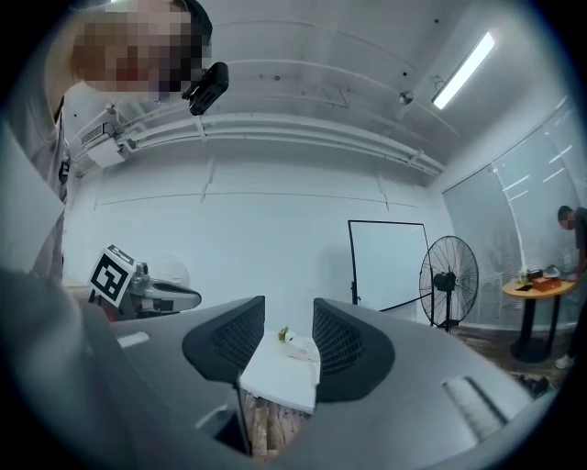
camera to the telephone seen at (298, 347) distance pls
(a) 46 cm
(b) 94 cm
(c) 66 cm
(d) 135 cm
(c) 66 cm
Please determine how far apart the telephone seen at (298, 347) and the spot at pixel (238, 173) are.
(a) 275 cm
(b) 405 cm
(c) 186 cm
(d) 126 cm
(c) 186 cm
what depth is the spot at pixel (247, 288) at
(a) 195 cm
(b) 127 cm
(b) 127 cm
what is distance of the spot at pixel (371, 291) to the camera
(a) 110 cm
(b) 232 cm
(a) 110 cm
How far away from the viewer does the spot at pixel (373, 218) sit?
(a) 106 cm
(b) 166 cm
(b) 166 cm
